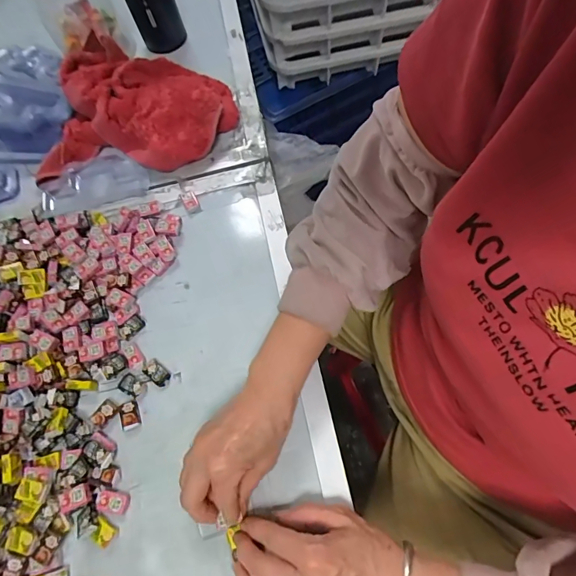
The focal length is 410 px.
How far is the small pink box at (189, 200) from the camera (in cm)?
49.3
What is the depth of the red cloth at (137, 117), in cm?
52.2
